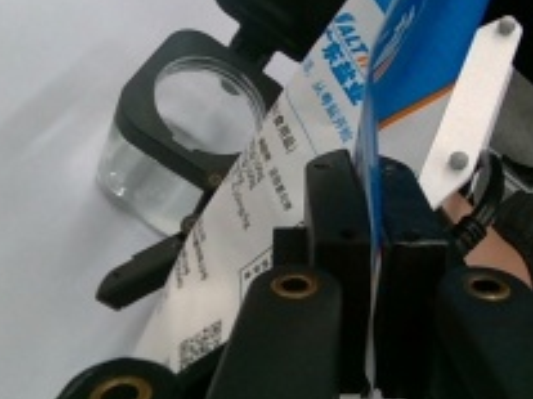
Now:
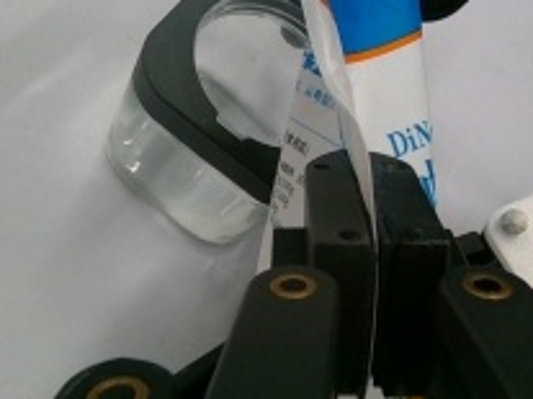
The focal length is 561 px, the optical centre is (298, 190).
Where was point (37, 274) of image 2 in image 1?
[53, 271]
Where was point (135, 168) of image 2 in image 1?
[120, 192]
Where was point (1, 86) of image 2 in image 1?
[15, 139]
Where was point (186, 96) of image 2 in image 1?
[153, 126]
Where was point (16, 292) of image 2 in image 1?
[39, 284]
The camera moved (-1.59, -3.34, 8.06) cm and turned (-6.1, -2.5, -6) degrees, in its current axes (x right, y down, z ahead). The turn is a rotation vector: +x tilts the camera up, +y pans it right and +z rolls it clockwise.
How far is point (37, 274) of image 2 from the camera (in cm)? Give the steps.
Match in image 1: (53, 271)
Lens distortion: small
Without the rotation = (53, 271) rotated by (6.1, 2.5, 6) degrees = (79, 186)
Shift in y = 186 - 274 = -88 px
Pixels from centre = 186 - 190 = -4 px
Depth = (focal length · move down - pixels from centre · move ahead) / shift = (561 · (-3.34) - (-4) · 8.06) / (-88) = (-1873.74 - (-32.24)) / (-88) = -1841.5 / (-88) = 20.9 cm
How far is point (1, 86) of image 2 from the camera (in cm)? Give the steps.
Match in image 1: (15, 139)
Lens distortion: small
Without the rotation = (15, 139) rotated by (6.1, 2.5, 6) degrees = (50, 52)
Shift in x = 50 - 1 = 49 px
Pixels from centre = 50 - 298 = -248 px
Depth = (focal length · move right - pixels from centre · move ahead) / shift = (561 · (-1.59) - (-248) · 8.06) / 49 = (-891.99 - (-1998.88)) / 49 = 1106.89 / 49 = 22.6 cm
